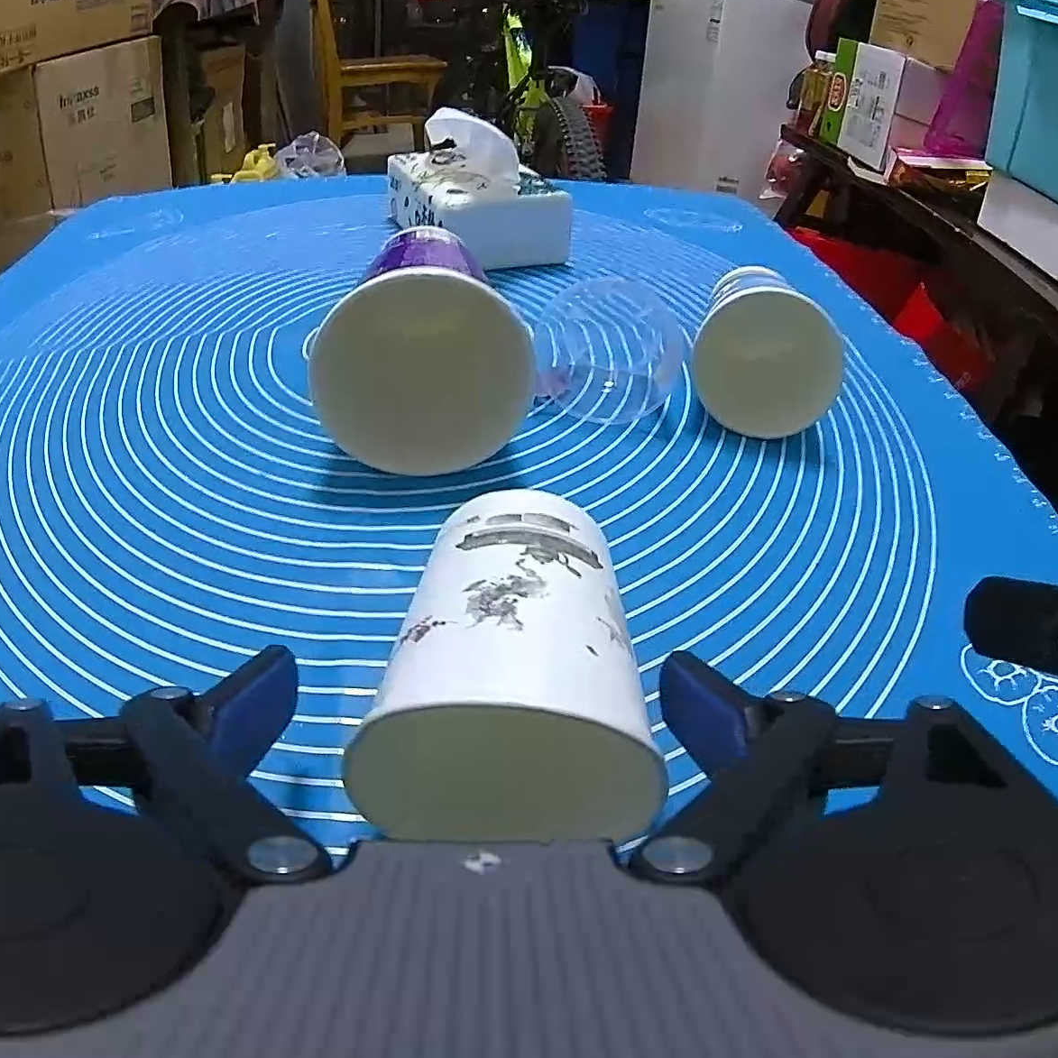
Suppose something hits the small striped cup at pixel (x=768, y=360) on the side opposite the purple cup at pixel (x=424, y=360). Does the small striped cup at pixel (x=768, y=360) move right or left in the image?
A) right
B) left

B

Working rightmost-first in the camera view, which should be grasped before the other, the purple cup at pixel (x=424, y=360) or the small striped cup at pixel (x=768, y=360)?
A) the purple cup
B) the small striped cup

B

